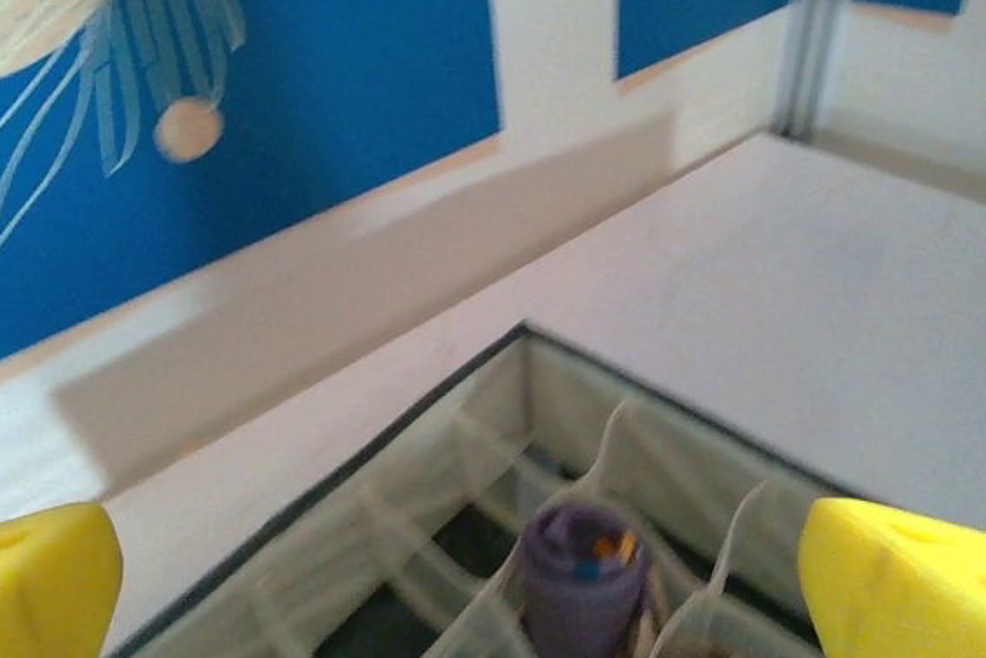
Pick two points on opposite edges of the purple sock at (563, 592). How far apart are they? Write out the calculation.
Physical span ~ 5.0 cm
Endpoints: (519, 573), (632, 622)
Span in the image = sqrt((632 - 519)**2 + (622 - 573)**2) = 123 px
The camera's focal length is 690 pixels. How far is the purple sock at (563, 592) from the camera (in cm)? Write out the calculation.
Distance from the camera = focal length * physical span / span in the image = 690 * 5.0 / 123 = 28.0 cm
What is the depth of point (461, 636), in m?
0.319
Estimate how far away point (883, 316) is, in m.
0.501
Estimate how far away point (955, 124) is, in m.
0.647
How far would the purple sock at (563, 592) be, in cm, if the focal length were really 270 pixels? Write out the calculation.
Distance from the camera = focal length * physical span / span in the image = 270 * 5.0 / 123 = 11.0 cm
